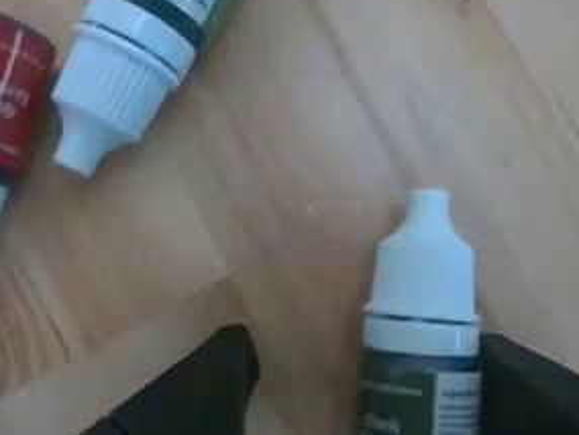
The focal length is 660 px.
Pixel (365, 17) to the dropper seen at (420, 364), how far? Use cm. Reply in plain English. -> Straight-line distance, pixel (365, 17) to the dropper seen at (420, 364): 5.1cm.
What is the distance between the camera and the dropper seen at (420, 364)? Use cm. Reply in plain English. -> In camera coordinates, the dropper seen at (420, 364) has a depth of 8.7cm.
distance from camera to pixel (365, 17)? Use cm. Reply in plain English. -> From the lens, pixel (365, 17) is about 10.0cm away.
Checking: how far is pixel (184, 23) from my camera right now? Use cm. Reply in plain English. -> From the lens, pixel (184, 23) is about 8.7cm away.
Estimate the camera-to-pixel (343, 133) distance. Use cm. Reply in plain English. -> In camera coordinates, pixel (343, 133) has a depth of 9.9cm.
